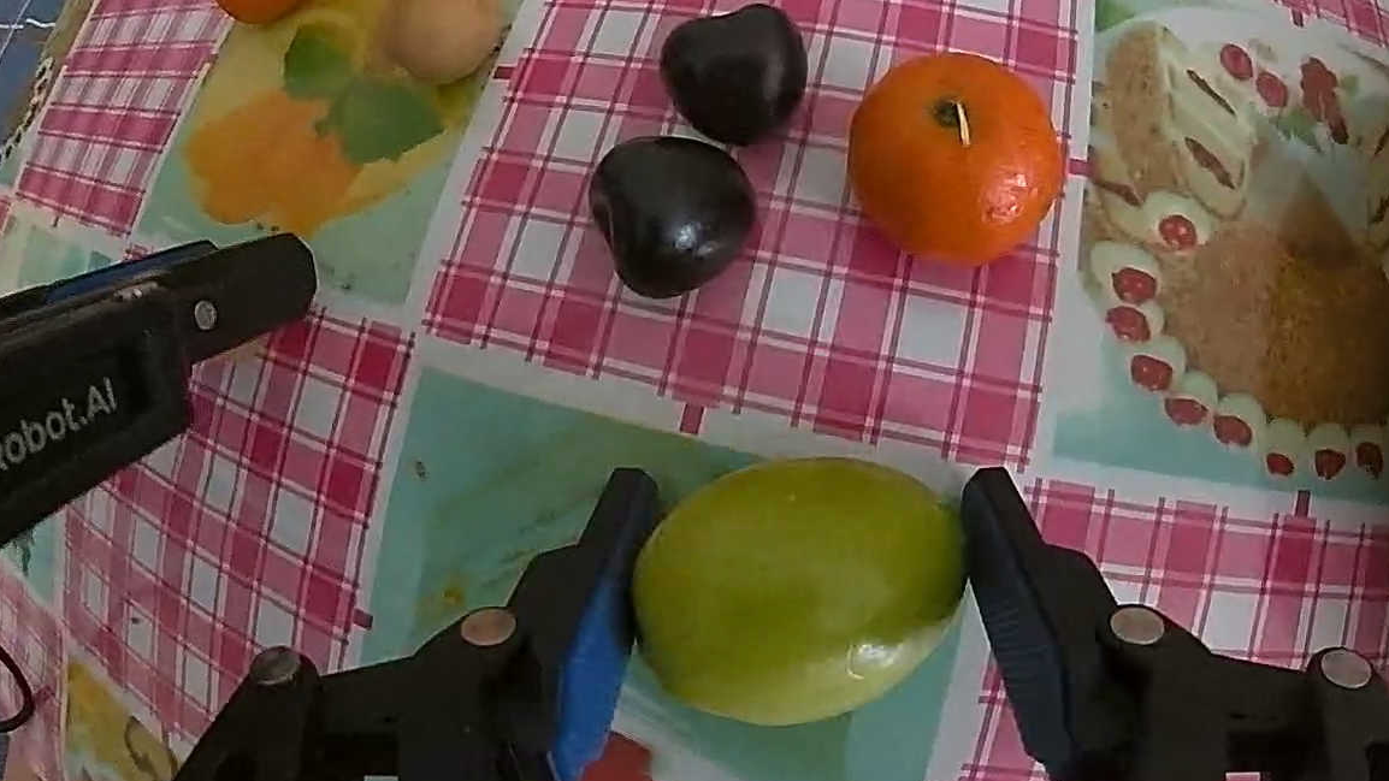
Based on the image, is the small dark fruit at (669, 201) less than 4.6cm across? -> Yes.
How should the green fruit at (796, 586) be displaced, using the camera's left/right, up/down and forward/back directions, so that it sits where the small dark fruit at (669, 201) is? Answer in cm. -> left by 2.1, up by 5.2 and forward by 2.9
